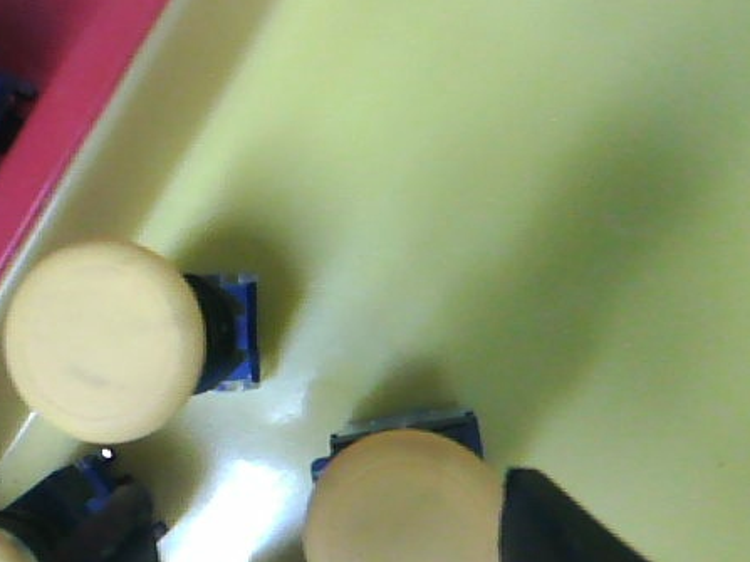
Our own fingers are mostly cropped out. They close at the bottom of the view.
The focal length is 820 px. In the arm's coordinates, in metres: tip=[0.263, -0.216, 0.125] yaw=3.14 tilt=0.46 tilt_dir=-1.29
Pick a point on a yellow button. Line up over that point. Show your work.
Yellow button: at (401, 527)
Where the gripper would land: (369, 502)
Error right in the picture ≈ 0.006 m
Error up in the picture ≈ -0.004 m
Picture right, in the arm's axes = (cos(yaw), sin(yaw)) = (cos(3.14), sin(3.14)) = (-1.000, 0.002)
Picture up, in the arm's axes = (-sin(yaw), cos(yaw)) = (-0.002, -1.000)
Move = error right × picture right + error up × picture up = 0.006 × (-1.000, 0.002) + (-0.004) × (-0.002, -1.000) = (-0.006, 0.004) m
Target = tip + move = (0.263, -0.216) + (-0.006, 0.004) = (0.257, -0.212) m
Distance to move = √((-0.006)² + 0.004²) = 0.007 m
Lined up already (within 0.02 m)? 0.007 < 0.02, so yes
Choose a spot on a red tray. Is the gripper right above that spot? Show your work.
Red tray: at (59, 9)
Where the gripper would land: (369, 502)
Error right in the picture ≈ -0.088 m
Error up in the picture ≈ 0.129 m
Picture right, in the arm's axes = (cos(yaw), sin(yaw)) = (cos(3.14), sin(3.14)) = (-1.000, 0.002)
Picture up, in the arm's axes = (-sin(yaw), cos(yaw)) = (-0.002, -1.000)
Move = error right × picture right + error up × picture up = -0.088 × (-1.000, 0.002) + 0.129 × (-0.002, -1.000) = (0.088, -0.129) m
Target = tip + move = (0.263, -0.216) + (0.088, -0.129) = (0.351, -0.345) m
Distance to move = √(0.088² + (-0.129)²) = 0.156 m
Lined up (within 0.02 m)? 0.156 ≥ 0.02, so no
